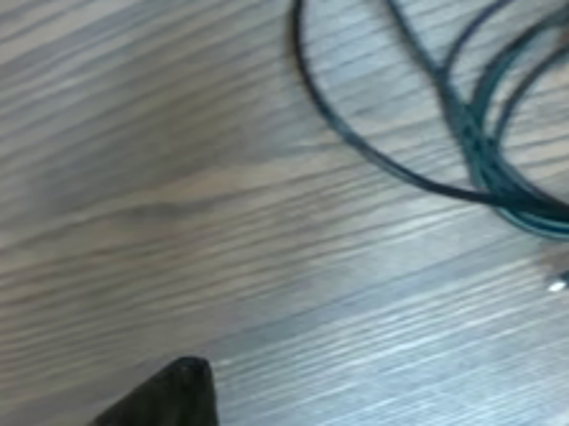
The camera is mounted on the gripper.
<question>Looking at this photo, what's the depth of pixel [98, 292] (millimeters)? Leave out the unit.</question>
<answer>383</answer>
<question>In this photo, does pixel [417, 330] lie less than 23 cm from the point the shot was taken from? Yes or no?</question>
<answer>no</answer>
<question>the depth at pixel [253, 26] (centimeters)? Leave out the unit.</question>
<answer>35.9</answer>
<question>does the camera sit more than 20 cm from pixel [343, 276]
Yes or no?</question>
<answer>yes</answer>
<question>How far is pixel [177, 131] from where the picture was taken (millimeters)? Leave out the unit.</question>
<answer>368</answer>
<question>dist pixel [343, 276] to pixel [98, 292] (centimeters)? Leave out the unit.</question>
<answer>10.4</answer>
